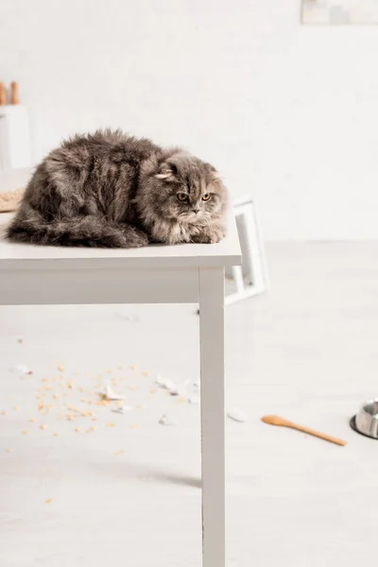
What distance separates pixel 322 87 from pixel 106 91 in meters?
1.20

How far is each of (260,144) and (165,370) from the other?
77.9 inches

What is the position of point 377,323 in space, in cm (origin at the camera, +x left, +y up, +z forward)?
(-76, -16, 286)

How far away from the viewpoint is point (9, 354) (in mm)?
2594

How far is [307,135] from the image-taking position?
13.1 feet

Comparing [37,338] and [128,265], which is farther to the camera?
[37,338]

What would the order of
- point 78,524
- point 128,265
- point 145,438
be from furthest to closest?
point 145,438, point 78,524, point 128,265

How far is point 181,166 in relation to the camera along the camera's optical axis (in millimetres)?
1362

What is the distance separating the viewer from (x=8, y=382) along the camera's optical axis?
238 centimetres

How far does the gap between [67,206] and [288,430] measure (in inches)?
41.7

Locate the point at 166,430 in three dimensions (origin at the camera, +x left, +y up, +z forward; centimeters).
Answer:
(7, -43, 209)

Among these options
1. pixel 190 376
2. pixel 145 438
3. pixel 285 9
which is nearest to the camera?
pixel 145 438

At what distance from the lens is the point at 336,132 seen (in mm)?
4000

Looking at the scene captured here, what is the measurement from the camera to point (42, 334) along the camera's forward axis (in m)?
2.80

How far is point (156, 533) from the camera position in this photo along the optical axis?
5.41 ft

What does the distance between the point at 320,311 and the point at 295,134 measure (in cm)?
139

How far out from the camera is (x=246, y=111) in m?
3.97

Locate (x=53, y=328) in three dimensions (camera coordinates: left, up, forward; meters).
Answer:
(0.55, -0.18, 2.86)

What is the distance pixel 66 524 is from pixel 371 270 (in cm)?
230

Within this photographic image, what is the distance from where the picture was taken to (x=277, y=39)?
3.86m

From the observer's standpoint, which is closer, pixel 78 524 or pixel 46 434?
pixel 78 524

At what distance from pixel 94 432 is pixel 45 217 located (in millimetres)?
889

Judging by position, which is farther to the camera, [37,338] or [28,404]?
[37,338]
